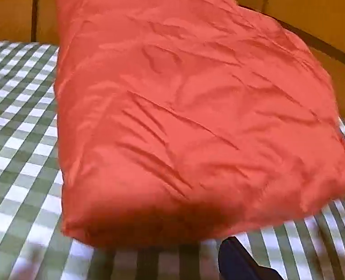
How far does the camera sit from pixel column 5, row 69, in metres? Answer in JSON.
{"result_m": 0.329}
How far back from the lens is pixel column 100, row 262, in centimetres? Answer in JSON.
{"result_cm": 15.2}
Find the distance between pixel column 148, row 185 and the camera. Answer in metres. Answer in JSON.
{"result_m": 0.140}
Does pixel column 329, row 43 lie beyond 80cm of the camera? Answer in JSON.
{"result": false}
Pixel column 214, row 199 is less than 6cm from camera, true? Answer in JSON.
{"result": false}
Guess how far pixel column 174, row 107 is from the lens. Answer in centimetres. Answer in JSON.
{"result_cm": 17.0}
